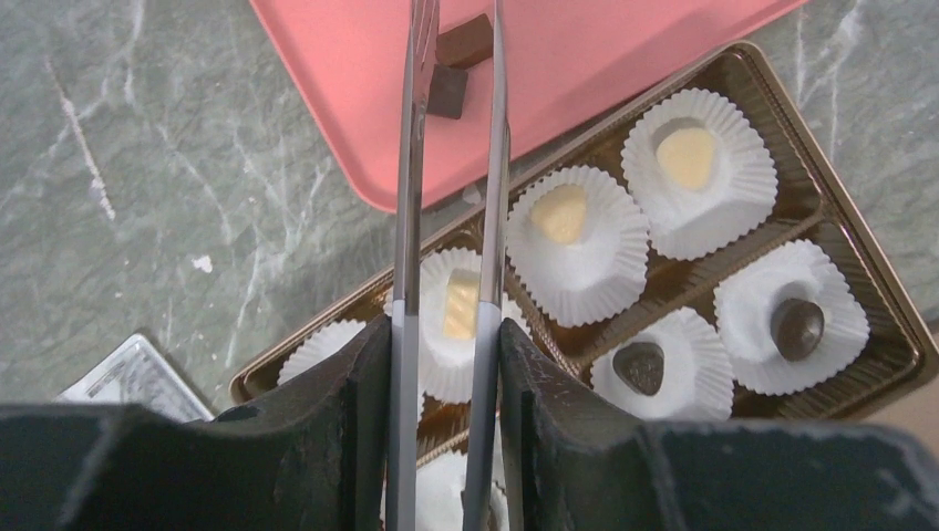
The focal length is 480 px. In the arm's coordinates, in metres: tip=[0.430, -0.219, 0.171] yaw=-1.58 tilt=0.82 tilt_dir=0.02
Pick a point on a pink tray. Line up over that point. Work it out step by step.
Pink tray: pixel (576, 55)
Going straight down, the gripper lands at: (464, 282)
Error right in the image ≈ 0.063 m
Error up in the image ≈ 0.132 m
Image right, in the arm's axes = (cos(yaw), sin(yaw)) = (cos(-1.58), sin(-1.58)) = (-0.009, -1.000)
Image up, in the arm's axes = (-sin(yaw), cos(yaw)) = (1.000, -0.009)
Move = error right × image right + error up × image up = 0.063 × (-0.009, -1.000) + 0.132 × (1.000, -0.009) = (0.131, -0.064) m
Goal = tip + move = (0.430, -0.219) + (0.131, -0.064) = (0.561, -0.283) m
Length of the move = √(0.131² + (-0.064)²) = 0.146 m
Lined up to begin with (within 0.02 m)? 0.146 ≥ 0.02, so no
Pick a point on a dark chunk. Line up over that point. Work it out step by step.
Dark chunk: pixel (450, 90)
Going straight down, the gripper lands at: (464, 282)
Error right in the image ≈ -0.009 m
Error up in the image ≈ 0.108 m
Image right, in the arm's axes = (cos(yaw), sin(yaw)) = (cos(-1.58), sin(-1.58)) = (-0.009, -1.000)
Image up, in the arm's axes = (-sin(yaw), cos(yaw)) = (1.000, -0.009)
Move = error right × image right + error up × image up = -0.009 × (-0.009, -1.000) + 0.108 × (1.000, -0.009) = (0.108, 0.008) m
Goal = tip + move = (0.430, -0.219) + (0.108, 0.008) = (0.538, -0.211) m
Length of the move = √(0.108² + 0.008²) = 0.108 m
Lined up to begin with (within 0.02 m)? 0.108 ≥ 0.02, so no
